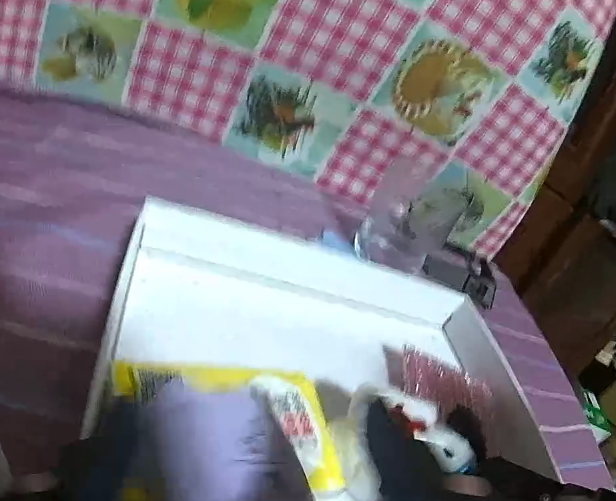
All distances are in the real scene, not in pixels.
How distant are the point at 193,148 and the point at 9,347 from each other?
31.2cm

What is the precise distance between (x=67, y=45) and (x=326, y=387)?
43.5cm

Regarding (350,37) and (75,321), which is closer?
(75,321)

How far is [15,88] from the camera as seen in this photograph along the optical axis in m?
0.366

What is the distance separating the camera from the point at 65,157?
12.25 inches

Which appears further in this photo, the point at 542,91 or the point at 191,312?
the point at 542,91

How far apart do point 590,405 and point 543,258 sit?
65.0 centimetres

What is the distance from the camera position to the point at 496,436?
25.2cm

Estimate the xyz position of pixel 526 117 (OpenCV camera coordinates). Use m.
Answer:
(0.262, -0.161, 0.418)

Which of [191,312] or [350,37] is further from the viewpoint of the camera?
[350,37]

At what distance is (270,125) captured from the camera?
0.448 m

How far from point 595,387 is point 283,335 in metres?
1.155

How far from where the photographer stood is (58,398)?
0.492ft

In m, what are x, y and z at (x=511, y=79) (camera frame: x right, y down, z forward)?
(0.230, -0.193, 0.388)

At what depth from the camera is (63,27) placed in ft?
1.129

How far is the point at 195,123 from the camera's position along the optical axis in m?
0.441

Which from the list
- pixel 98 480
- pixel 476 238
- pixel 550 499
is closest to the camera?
pixel 98 480

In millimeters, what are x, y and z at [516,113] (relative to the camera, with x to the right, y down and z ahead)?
(246, -163, 416)

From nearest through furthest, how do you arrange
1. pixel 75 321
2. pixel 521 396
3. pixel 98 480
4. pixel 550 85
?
1. pixel 98 480
2. pixel 75 321
3. pixel 521 396
4. pixel 550 85

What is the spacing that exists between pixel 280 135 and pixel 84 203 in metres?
0.249

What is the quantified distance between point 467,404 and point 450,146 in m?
0.314

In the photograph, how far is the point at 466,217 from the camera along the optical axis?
52.7 centimetres

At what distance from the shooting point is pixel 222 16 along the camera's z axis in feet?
1.184
